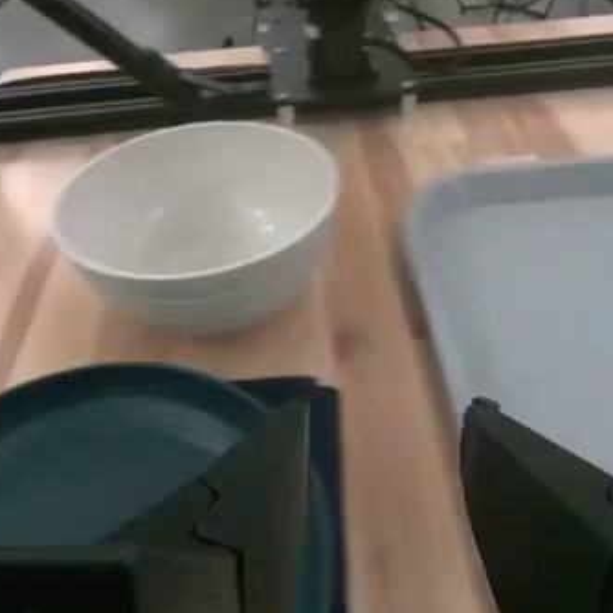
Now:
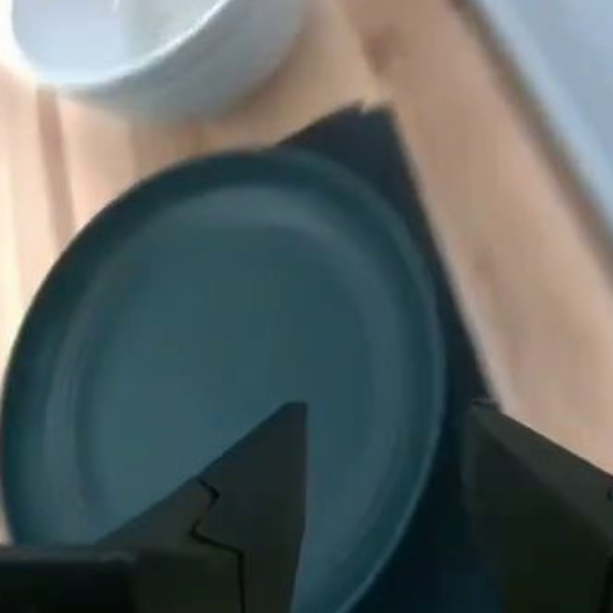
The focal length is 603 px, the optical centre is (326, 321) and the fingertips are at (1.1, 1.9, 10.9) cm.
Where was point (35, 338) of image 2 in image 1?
out of view
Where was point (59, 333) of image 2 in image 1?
out of view
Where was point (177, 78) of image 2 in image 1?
[172, 300]
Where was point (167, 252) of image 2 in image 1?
[93, 438]
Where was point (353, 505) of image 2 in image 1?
out of view
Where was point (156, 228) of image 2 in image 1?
[89, 411]
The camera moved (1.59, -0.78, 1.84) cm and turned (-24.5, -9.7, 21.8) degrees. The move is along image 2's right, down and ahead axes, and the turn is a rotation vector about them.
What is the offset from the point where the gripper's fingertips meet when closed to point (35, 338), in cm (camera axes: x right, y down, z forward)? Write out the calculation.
In image 1: out of view, so can't triangulate
Depth by eye: about 26.4 cm
Right of the camera = (x - centre x) * depth / focal length = (35 - 326) * 26.4 / 603 = -12.7 cm
Down from the camera = (y - centre y) * depth / focal length = (338 - 321) * 26.4 / 603 = 0.7 cm
Offset = (right, down, depth) - fingertips = (-12.7, 0.7, 26.4) - (1.1, 1.9, 10.9) = (-13.8, -1.2, 15.5) cm
Between the fingers? no
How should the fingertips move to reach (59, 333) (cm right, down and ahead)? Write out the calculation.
In image 1: out of view, so can't triangulate
Depth by eye: about 26.6 cm
Right of the camera = (x - centre x) * depth / focal length = (59 - 326) * 26.6 / 603 = -11.8 cm
Down from the camera = (y - centre y) * depth / focal length = (333 - 321) * 26.6 / 603 = 0.5 cm
Offset = (right, down, depth) - fingertips = (-11.8, 0.5, 26.6) - (1.1, 1.9, 10.9) = (-12.9, -1.4, 15.7) cm
Between the fingers? no
